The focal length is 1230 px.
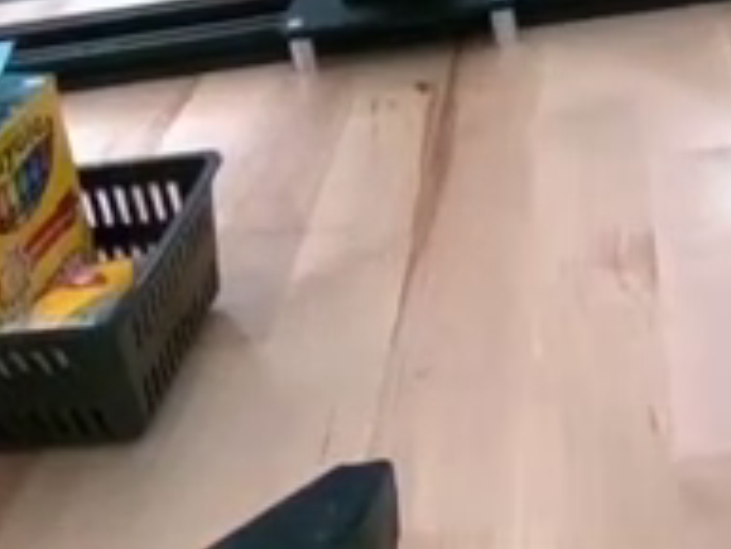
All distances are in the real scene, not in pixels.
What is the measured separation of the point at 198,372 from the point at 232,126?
209 mm

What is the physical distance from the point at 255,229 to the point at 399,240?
0.225 ft

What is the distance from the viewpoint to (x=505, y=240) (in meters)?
0.463

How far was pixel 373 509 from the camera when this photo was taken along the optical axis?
0.318 ft

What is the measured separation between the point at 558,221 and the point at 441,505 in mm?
158

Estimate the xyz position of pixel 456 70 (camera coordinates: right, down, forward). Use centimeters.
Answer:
(4.7, -10.2, 61.8)

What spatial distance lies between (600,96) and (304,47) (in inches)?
6.86

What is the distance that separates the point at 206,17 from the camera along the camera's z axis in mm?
721

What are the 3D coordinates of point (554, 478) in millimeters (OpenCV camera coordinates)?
(54, 58, 344)

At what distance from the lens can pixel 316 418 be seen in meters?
0.397

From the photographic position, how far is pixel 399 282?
1.497 ft

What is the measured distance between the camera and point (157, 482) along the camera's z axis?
388 millimetres

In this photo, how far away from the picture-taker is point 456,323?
423 mm

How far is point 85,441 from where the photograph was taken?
0.410m

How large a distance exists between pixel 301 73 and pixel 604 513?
1.255 ft

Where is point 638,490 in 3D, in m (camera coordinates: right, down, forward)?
(0.076, 0.060, 0.332)

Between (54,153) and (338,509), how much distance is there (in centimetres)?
35.0

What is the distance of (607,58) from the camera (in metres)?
0.592
